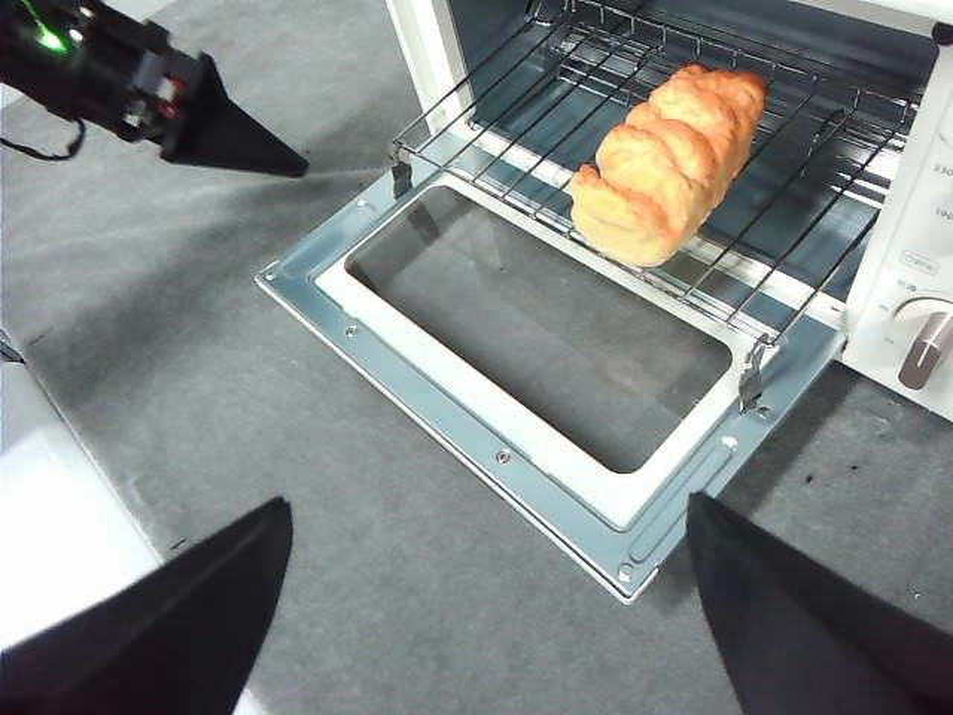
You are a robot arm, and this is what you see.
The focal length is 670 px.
Give the lateral move that would center the gripper on the bread at (x=666, y=157). No need to be exact. Tell me briefly. -> Probably 8 cm right.
Looking at this photo, what's the depth of the bread at (x=666, y=157)? No need to be exact. Tell me briefly. -> Close to 31 cm.
